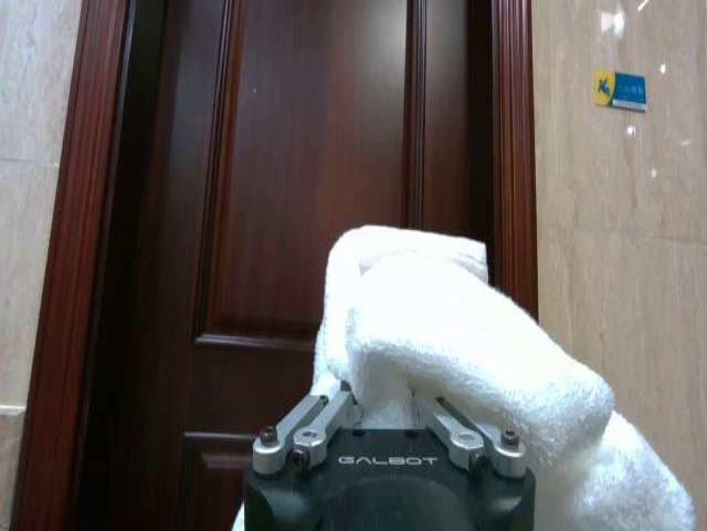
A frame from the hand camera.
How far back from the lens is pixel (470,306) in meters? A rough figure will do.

0.18 meters

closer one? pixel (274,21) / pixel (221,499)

pixel (221,499)

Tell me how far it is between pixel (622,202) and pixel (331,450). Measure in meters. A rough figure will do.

0.84 meters

